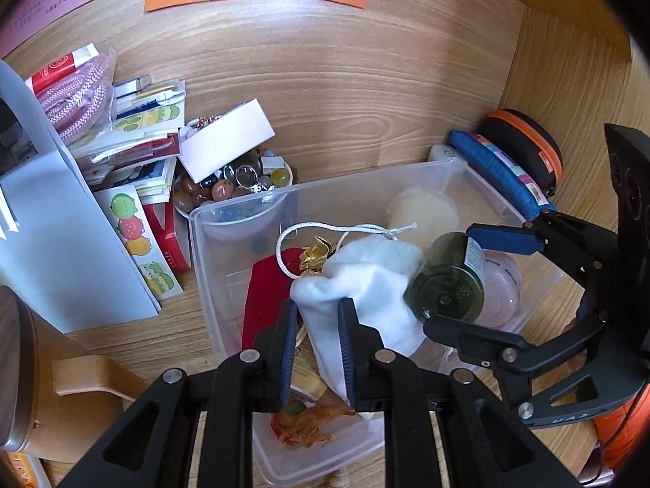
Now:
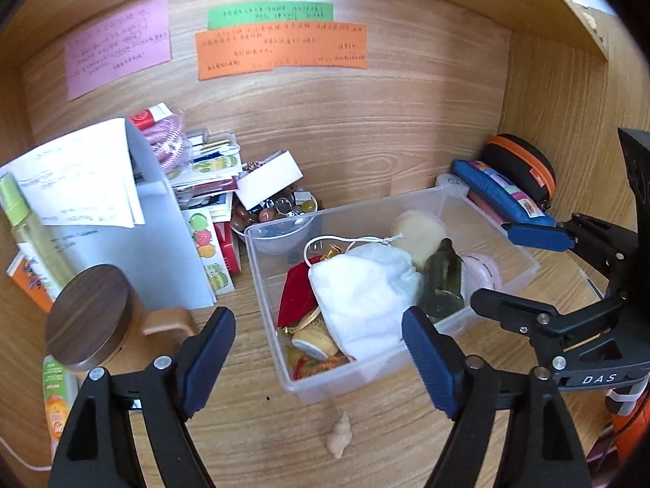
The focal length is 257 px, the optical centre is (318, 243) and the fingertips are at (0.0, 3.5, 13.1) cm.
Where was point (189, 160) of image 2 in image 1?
[110, 115]
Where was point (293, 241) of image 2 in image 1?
[260, 224]
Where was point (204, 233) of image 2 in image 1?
[132, 222]
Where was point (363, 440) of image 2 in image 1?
out of view
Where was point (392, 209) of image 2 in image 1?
[387, 186]
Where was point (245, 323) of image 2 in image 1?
[201, 341]
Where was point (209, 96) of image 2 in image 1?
[156, 32]
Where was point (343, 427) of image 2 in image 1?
[342, 484]
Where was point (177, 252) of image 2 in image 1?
[96, 252]
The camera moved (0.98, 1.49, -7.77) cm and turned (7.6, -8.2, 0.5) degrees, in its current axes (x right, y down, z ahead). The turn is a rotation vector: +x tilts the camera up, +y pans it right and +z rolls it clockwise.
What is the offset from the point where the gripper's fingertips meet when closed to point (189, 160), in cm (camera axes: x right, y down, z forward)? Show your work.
In image 1: (110, 115)
Lens distortion: too large to triangulate
Depth by eye ≈ 21.3 cm
Right of the camera ≈ -12.3 cm
Down from the camera ≈ -7.8 cm
From the fingertips = (right, down, depth) - fingertips = (-12.3, -7.8, 21.3) - (0.0, 3.5, 13.1) = (-12.3, -11.3, 8.2) cm
Is that point where the fingertips would close? no
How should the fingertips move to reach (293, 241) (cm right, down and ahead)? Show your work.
In image 1: (260, 224)
Lens distortion: small
Corrected for the turn = (260, 224) rotated by (-7.6, 8.2, -0.5) degrees = (298, 259)
Disparity in y = 259 - 241 = 18 px
Pixels from centre = 259 - 243 = 16 px
Depth = (focal length × move down - pixels from centre × move ahead) / disparity = (257 × 1.49 - 16 × (-7.77)) / 18 = (382.93 - (-124.32)) / 18 = 507.25 / 18 = 28.2 cm
Right of the camera = (x - centre x) × depth / focal length = (293 - 318) × 28.2 / 257 = -2.7 cm
Down from the camera = (y - centre y) × depth / focal length = (241 - 243) × 28.2 / 257 = -0.2 cm
From the fingertips = (right, down, depth) - fingertips = (-2.7, -0.2, 28.2) - (0.0, 3.5, 13.1) = (-2.7, -3.7, 15.1) cm
Is that point where the fingertips would close? no
